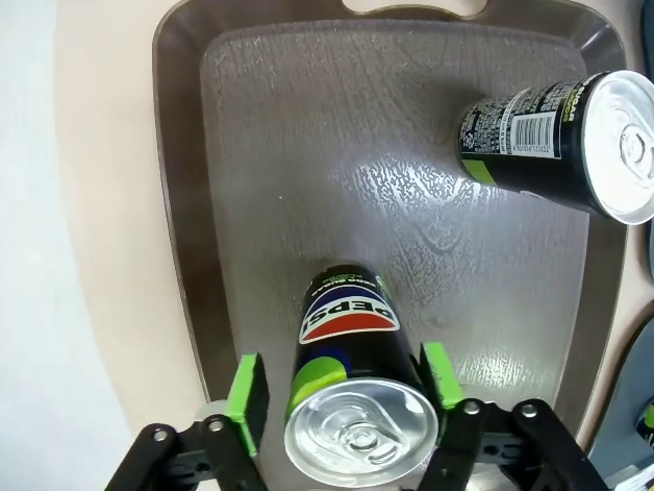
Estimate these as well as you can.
How much distance separates the camera from the brown tray at (254, 151)? Round it.
8 inches
Compared with the can at (346, 340), is point (100, 112) farther from the camera?
yes
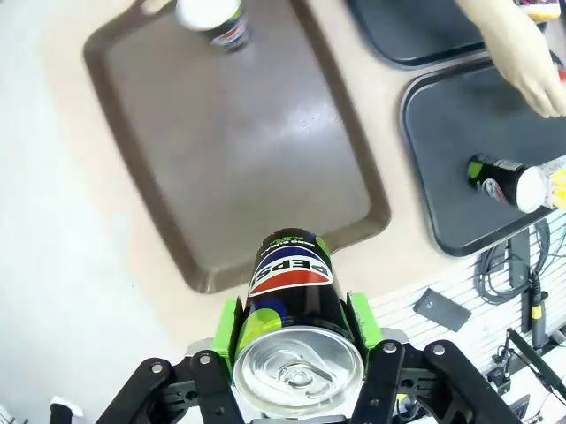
How much distance separates the camera from point (251, 119)? Round it.
15 inches
Compared with point (550, 172), is the black can at (291, 266) farther from the camera?
no
